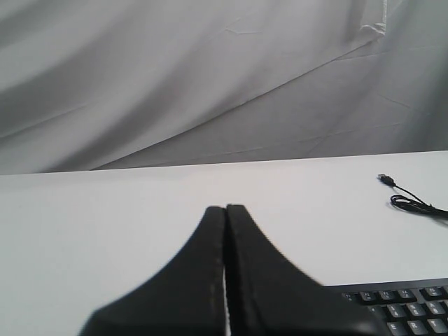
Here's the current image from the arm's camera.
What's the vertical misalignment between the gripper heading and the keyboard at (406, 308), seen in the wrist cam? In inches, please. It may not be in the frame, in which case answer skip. down 3.9
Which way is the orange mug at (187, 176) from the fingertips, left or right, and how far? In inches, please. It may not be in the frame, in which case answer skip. skip
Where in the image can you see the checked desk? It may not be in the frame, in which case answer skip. skip
